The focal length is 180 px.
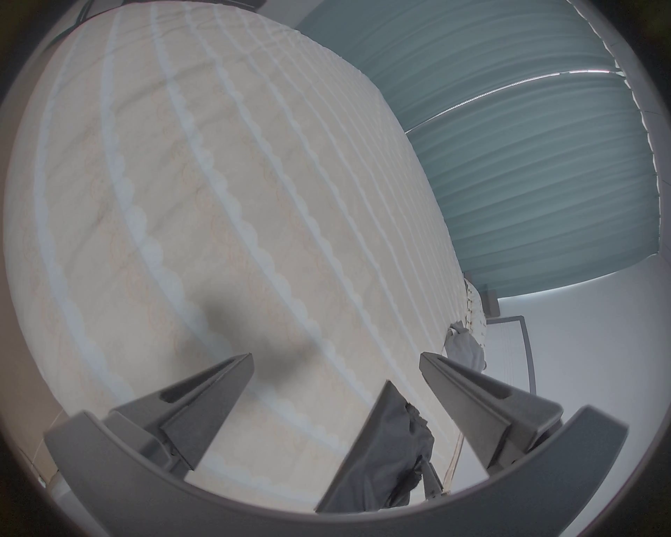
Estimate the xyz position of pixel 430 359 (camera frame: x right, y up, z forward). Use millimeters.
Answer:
(47, -45, 78)

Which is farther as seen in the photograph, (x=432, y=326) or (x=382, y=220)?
(x=432, y=326)

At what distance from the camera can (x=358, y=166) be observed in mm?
324

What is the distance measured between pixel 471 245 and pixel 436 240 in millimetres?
1010

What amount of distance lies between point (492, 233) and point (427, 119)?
1.037m

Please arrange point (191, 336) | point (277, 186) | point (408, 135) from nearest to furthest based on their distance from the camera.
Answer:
point (191, 336), point (277, 186), point (408, 135)

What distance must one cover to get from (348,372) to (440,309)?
480 millimetres

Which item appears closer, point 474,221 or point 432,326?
point 432,326

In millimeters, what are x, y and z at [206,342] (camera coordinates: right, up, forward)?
(-94, -54, 110)

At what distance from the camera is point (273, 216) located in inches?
6.83

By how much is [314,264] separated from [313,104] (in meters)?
0.311

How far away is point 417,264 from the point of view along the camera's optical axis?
0.447m

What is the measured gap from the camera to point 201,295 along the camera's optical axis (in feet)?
0.378

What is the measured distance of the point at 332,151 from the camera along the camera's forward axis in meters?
0.274

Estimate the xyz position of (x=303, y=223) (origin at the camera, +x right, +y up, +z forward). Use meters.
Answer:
(-0.035, 0.051, 0.200)

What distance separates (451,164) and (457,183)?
15.0 cm

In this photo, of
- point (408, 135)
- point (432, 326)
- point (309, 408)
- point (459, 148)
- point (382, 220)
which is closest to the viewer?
point (309, 408)

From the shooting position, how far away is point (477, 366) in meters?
0.459

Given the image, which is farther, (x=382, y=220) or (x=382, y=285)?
(x=382, y=220)

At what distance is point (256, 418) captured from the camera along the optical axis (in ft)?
0.389

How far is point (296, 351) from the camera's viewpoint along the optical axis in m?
0.163

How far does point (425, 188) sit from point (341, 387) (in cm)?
93.5

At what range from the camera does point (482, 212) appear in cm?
116.5
